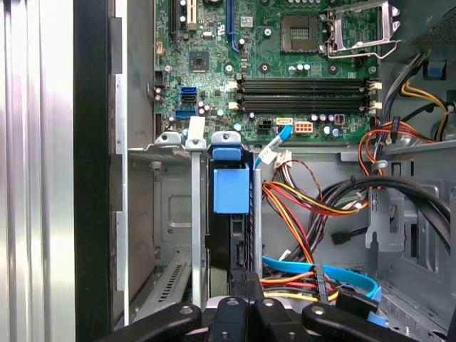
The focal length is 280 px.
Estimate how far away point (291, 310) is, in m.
0.109
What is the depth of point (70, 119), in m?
0.325
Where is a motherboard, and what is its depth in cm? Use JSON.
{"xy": [246, 64], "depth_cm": 30.6}
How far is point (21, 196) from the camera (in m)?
0.325
